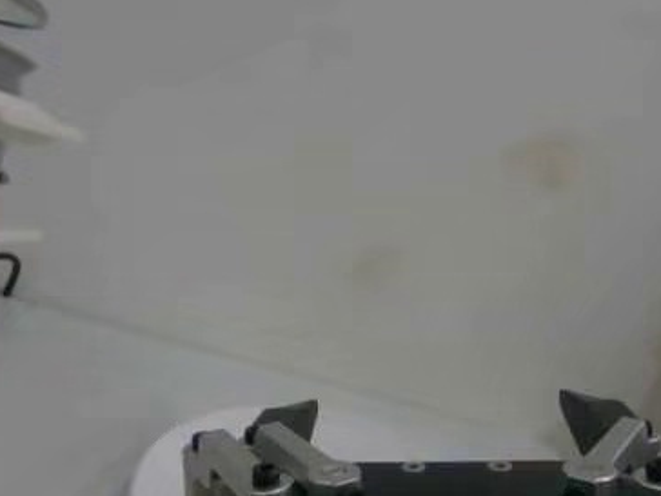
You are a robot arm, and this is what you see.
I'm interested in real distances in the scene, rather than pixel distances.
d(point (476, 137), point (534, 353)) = 272 millimeters
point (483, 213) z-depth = 691 millimeters
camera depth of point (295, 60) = 673 millimeters
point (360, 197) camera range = 684 millimeters
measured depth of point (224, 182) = 677 millimeters
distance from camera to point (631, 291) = 707 millimeters
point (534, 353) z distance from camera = 707 millimeters
